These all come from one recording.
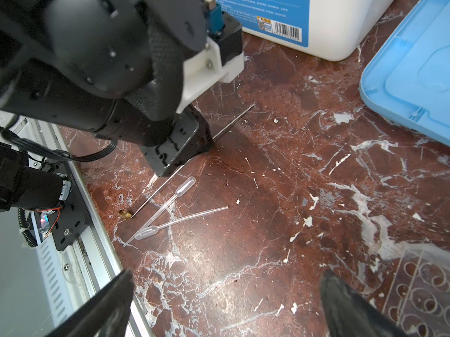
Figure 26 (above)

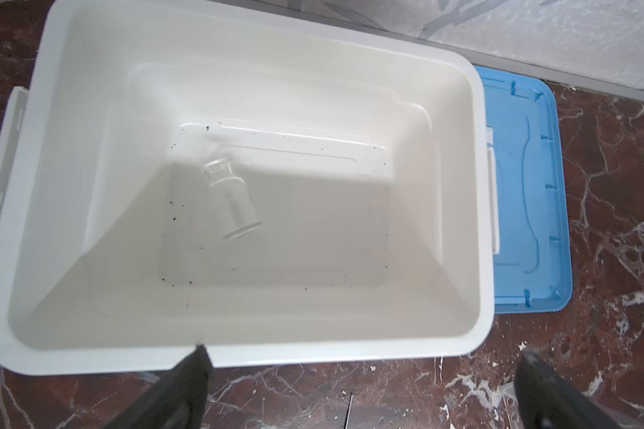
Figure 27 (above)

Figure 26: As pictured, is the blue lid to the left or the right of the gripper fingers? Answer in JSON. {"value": "right"}
